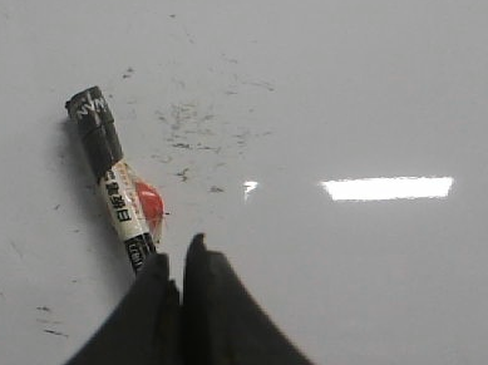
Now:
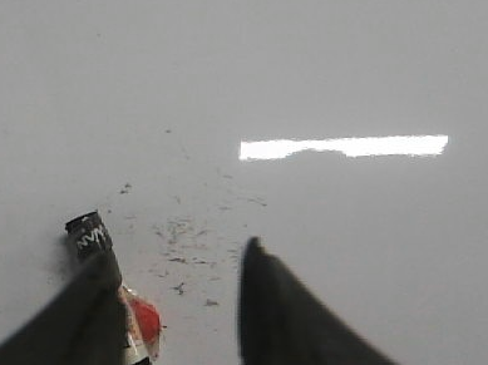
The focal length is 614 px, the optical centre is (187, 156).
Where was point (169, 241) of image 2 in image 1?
[173, 126]
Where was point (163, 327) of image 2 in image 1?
[166, 214]
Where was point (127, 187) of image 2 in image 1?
[129, 72]
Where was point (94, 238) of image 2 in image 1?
[95, 108]
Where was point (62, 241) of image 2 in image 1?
[62, 125]
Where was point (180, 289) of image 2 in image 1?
[183, 175]
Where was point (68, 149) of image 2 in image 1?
[70, 33]
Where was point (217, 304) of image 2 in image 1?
[223, 191]
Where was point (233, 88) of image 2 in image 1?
out of view
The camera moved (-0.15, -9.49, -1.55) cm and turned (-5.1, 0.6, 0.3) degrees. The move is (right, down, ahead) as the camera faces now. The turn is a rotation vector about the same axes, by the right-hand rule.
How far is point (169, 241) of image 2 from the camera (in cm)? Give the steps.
Same point in image 1: (173, 126)
Lens distortion: small
Corrected for the turn = (173, 126) rotated by (5.1, -0.6, -0.3) degrees = (166, 71)
Parallax in y = 71 − 241 = -170 px
Pixels from centre = 71 − 156 = -85 px
Depth = (focal length × move down − pixels from centre × move ahead) / parallax = (614 × (-9.49) − (-85) × (-1.55)) / (-170) = (-5826.86 − 131.75) / (-170) = -5958.61 / (-170) = 35.1 cm
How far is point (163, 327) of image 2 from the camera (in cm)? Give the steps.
Same point in image 1: (166, 214)
Lens distortion: small
Corrected for the turn = (166, 214) rotated by (5.1, -0.6, -0.3) degrees = (160, 159)
Parallax in y = 159 − 327 = -168 px
Pixels from centre = 159 − 156 = 3 px
Depth = (focal length × move down − pixels from centre × move ahead) / parallax = (614 × (-9.49) − 3 × (-1.55)) / (-168) = (-5826.86 − (-4.65)) / (-168) = -5822.21 / (-168) = 34.7 cm
